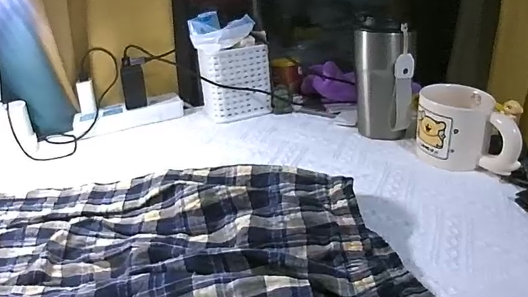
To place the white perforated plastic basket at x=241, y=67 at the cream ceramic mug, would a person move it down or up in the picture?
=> down
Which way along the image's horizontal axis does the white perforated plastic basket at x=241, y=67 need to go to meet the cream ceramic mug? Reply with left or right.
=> right
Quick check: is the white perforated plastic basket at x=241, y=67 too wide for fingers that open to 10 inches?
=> no
